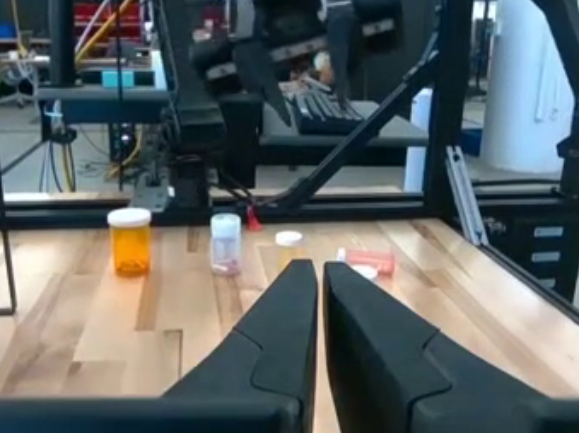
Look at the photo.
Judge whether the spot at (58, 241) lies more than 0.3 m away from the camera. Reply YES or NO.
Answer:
YES
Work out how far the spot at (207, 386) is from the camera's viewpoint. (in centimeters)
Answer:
It's roughly 6.1 cm from the lens.
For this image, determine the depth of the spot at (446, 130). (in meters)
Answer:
The spot at (446, 130) sits about 0.733 m away.
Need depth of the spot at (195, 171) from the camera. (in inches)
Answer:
Somewhere near 24.6 in.
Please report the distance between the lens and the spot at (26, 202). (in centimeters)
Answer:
That's 61.3 cm.
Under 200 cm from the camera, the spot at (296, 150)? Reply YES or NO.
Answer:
YES
